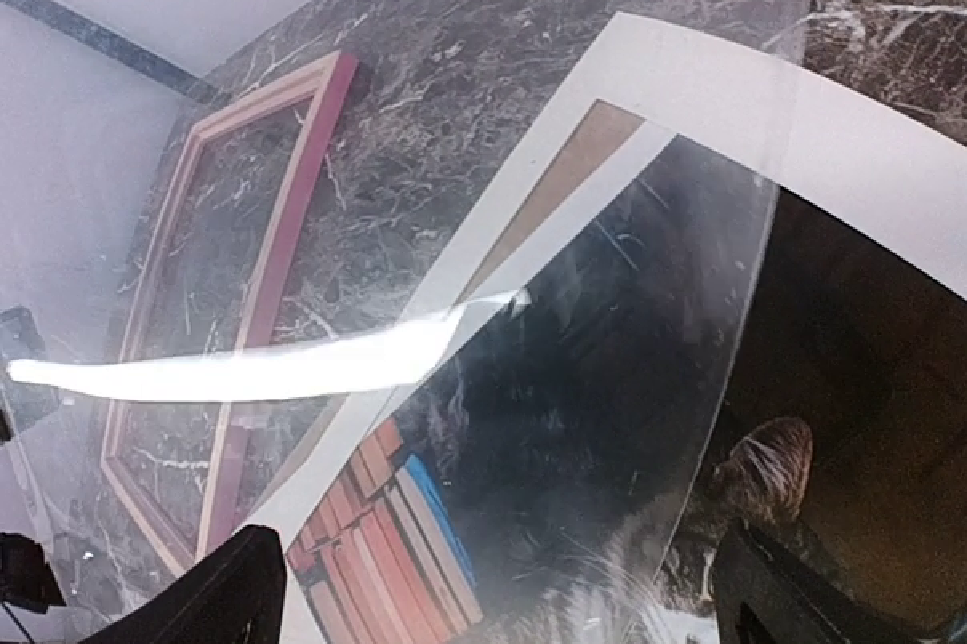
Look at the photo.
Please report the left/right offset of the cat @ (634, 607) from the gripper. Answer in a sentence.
The off-center distance of the cat @ (634, 607) from the gripper centerline is 4.8 cm right.
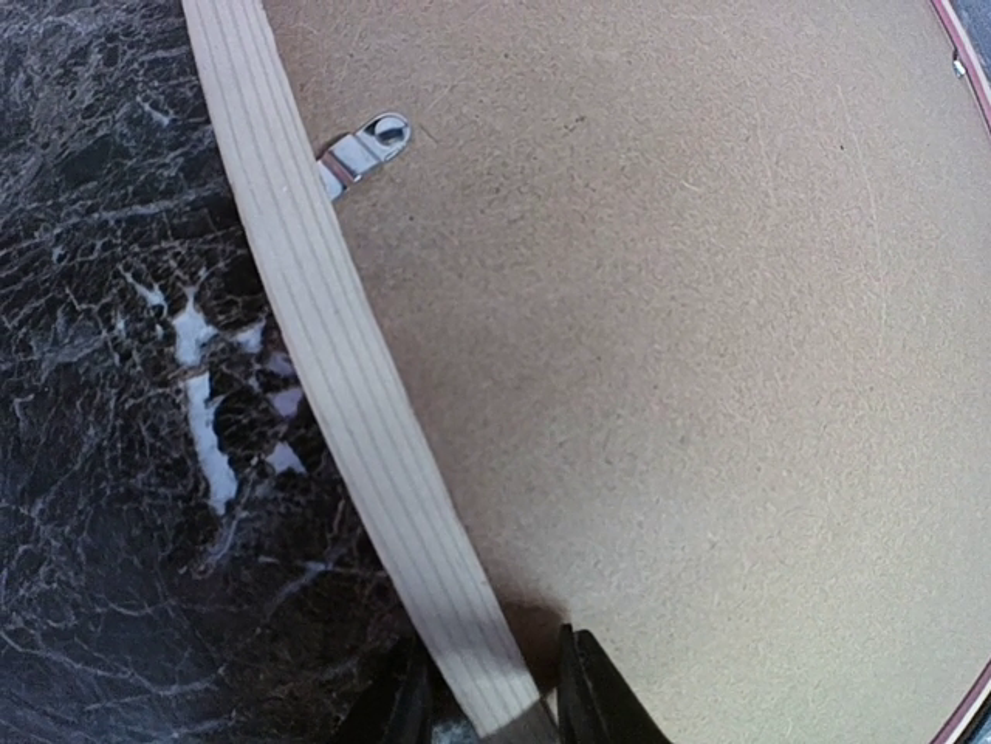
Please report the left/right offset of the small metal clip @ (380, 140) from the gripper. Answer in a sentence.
The off-center distance of the small metal clip @ (380, 140) from the gripper centerline is 2.4 cm left.
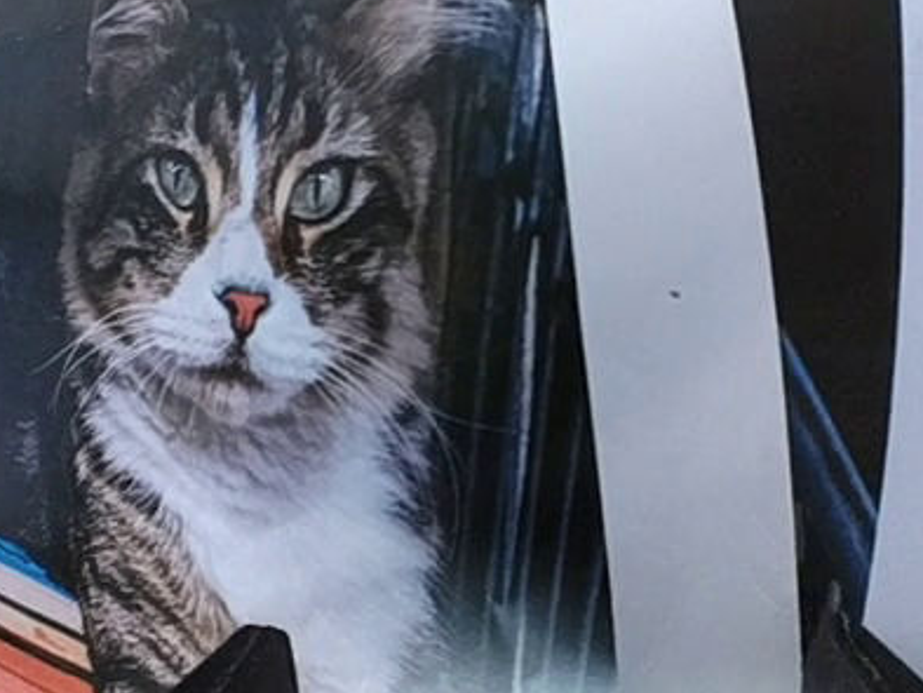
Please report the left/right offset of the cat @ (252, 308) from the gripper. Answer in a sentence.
The off-center distance of the cat @ (252, 308) from the gripper centerline is 5.1 cm left.
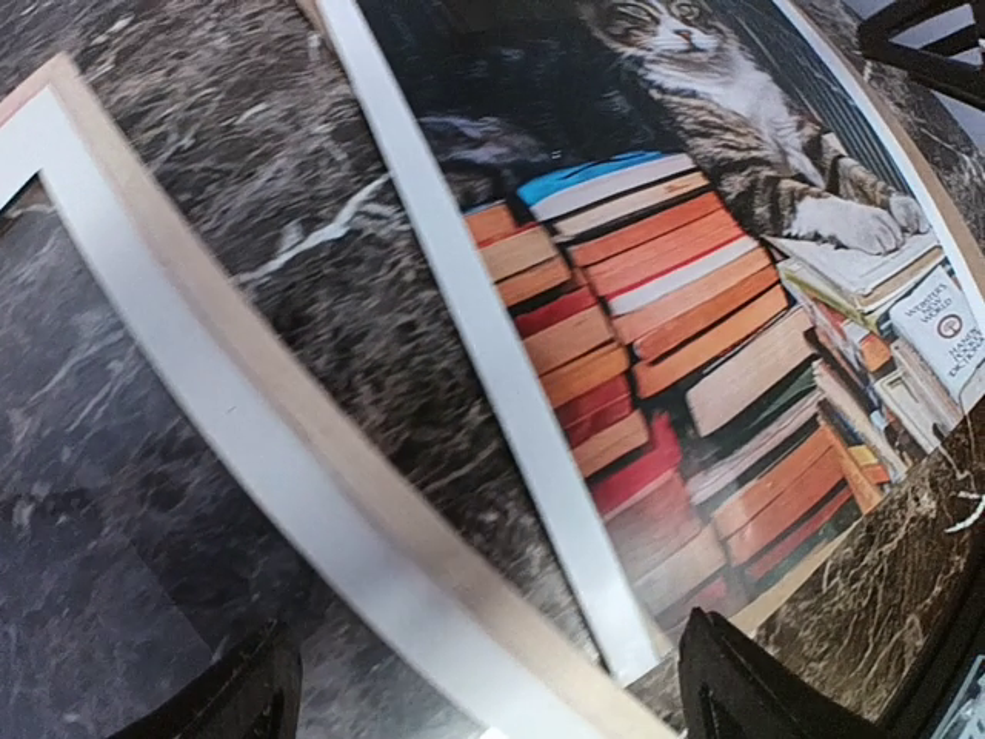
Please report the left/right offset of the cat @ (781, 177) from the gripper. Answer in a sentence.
The off-center distance of the cat @ (781, 177) from the gripper centerline is 14.1 cm right.
